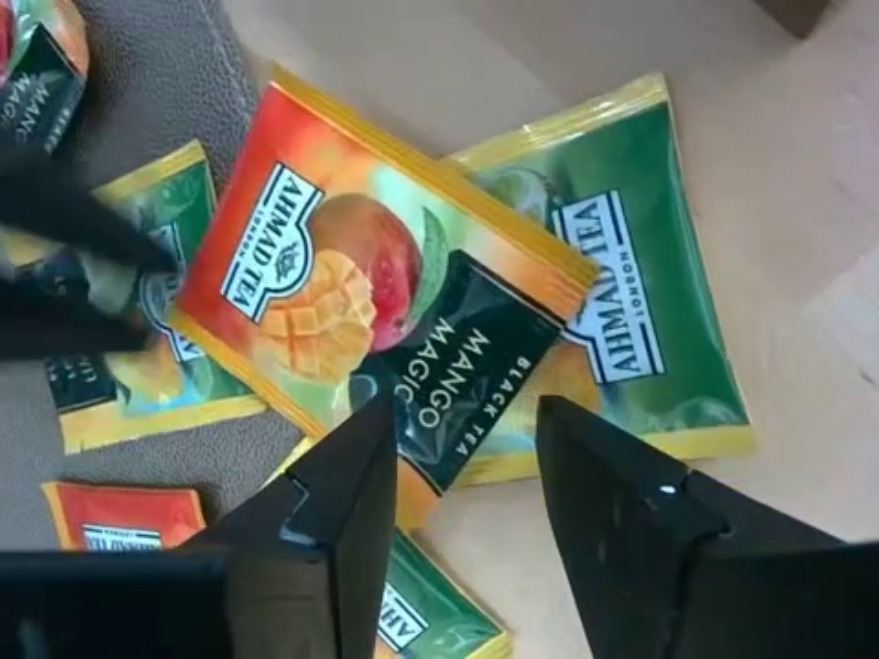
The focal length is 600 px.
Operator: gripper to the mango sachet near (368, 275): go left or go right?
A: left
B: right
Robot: A: left
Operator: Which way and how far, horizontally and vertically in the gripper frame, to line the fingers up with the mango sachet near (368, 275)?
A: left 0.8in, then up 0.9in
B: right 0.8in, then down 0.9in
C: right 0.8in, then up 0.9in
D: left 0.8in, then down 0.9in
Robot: A: left 0.8in, then up 0.9in
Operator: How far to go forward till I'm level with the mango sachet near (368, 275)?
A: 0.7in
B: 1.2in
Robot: A: 0.7in
